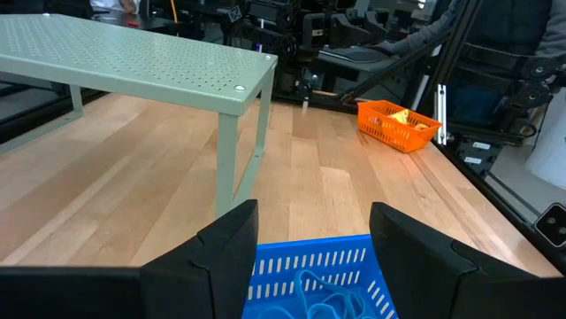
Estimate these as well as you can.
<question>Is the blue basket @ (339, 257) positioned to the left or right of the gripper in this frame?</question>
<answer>right</answer>
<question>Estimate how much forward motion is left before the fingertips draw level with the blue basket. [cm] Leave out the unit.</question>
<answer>12.5</answer>
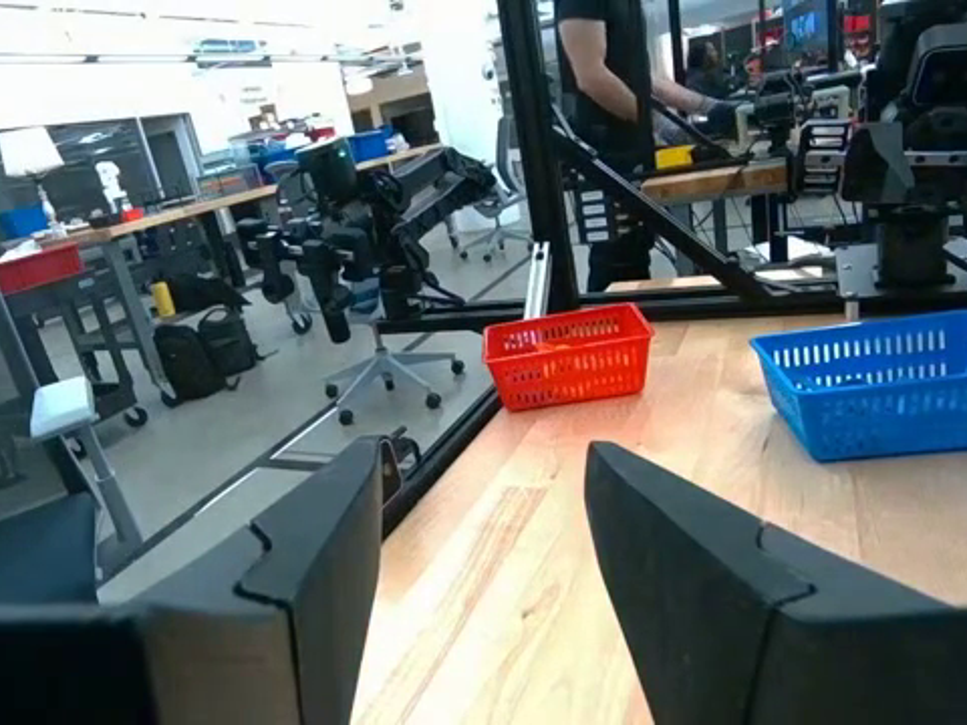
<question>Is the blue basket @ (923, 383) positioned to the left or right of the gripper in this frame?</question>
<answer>right</answer>
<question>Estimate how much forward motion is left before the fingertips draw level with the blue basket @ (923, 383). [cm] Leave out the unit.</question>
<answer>26.5</answer>
